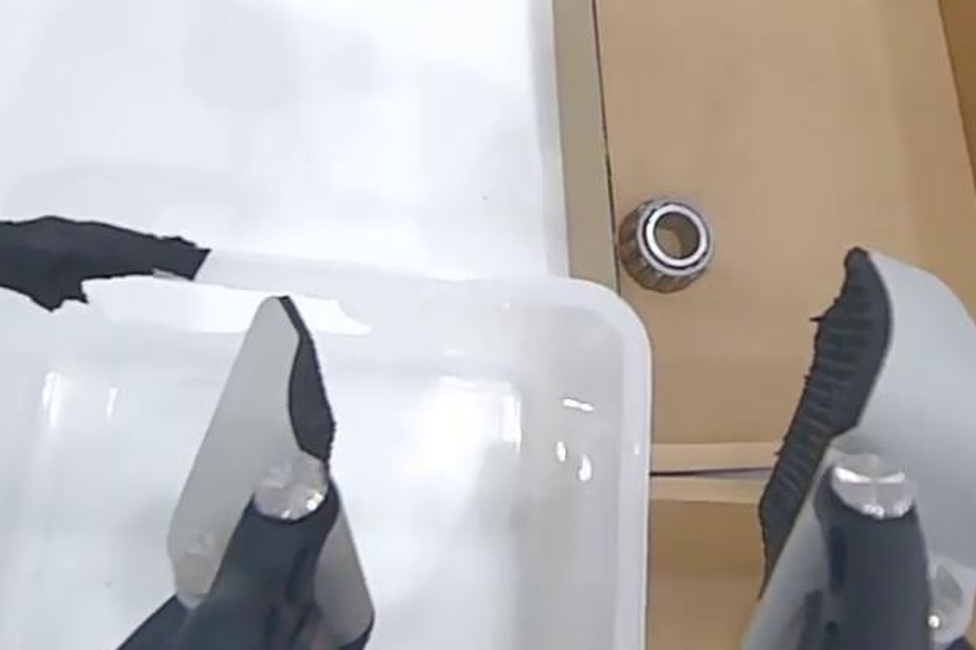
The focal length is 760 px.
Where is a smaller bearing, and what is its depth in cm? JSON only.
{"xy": [664, 239], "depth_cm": 30.9}
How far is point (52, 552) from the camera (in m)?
0.24
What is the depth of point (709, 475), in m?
0.23
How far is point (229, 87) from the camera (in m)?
0.29
